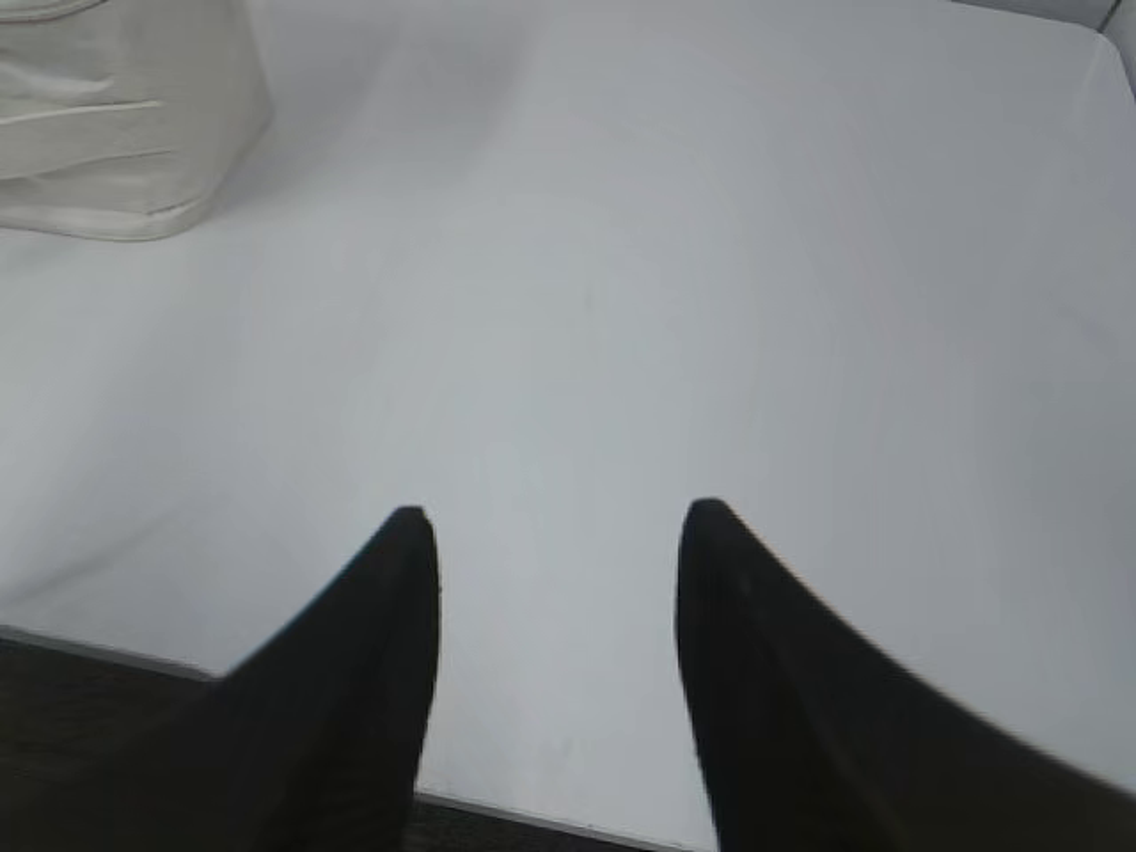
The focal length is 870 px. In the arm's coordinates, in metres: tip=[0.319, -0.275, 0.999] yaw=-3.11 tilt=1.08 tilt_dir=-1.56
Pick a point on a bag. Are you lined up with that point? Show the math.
Bag: at (125, 134)
Going straight down, the gripper lands at: (531, 849)
Error right in the image ≈ -0.171 m
Error up in the image ≈ 0.259 m
Image right, in the arm's axes = (cos(yaw), sin(yaw)) = (cos(-3.11), sin(-3.11)) = (-1.000, -0.032)
Image up, in the arm's axes = (-sin(yaw), cos(yaw)) = (0.032, -1.000)
Move = error right * image right + error up * image up = -0.171 * (-1.000, -0.032) + 0.259 * (0.032, -1.000) = (0.179, -0.254) m
Goal = tip + move = (0.319, -0.275) + (0.179, -0.254) = (0.498, -0.529) m
Length of the move = sqrt(0.179^2 + (-0.254)^2) = 0.311 m
Lined up (within 0.02 m)? 0.311 >= 0.02, so no
